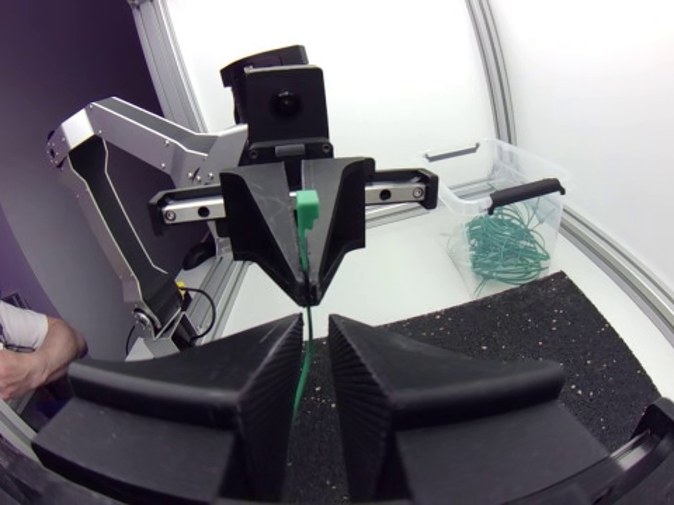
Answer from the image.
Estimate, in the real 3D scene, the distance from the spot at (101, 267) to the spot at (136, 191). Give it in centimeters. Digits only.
60.1
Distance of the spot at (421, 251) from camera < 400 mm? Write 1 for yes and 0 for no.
0
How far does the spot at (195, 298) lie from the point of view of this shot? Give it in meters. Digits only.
0.596
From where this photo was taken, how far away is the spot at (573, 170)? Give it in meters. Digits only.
0.476
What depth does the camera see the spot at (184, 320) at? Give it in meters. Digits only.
0.460
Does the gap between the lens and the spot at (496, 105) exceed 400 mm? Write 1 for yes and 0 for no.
1
